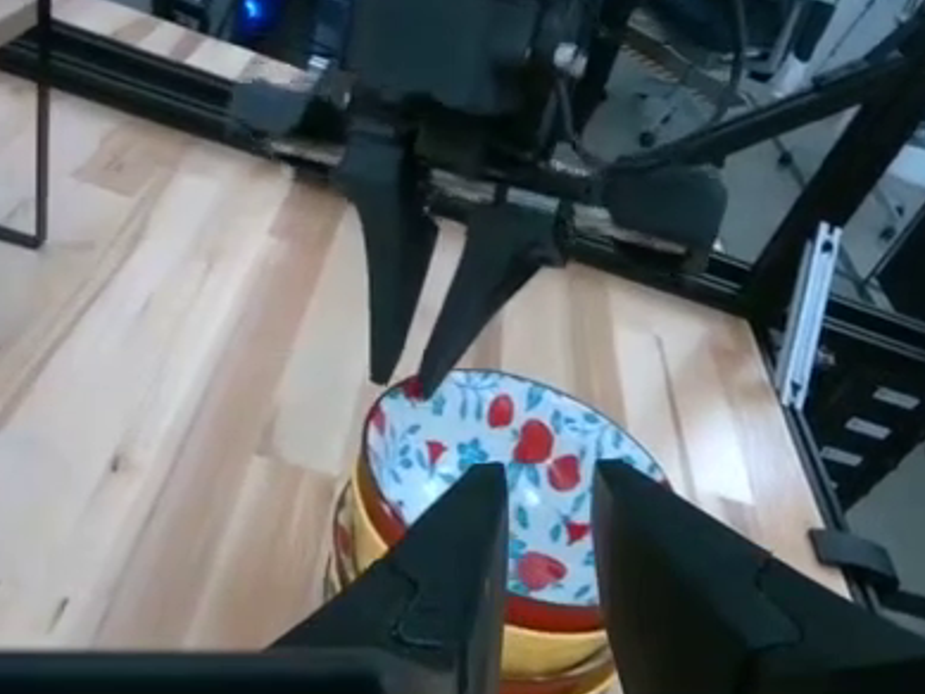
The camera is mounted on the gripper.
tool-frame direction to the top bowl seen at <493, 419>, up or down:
down
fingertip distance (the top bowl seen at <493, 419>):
0.213 meters
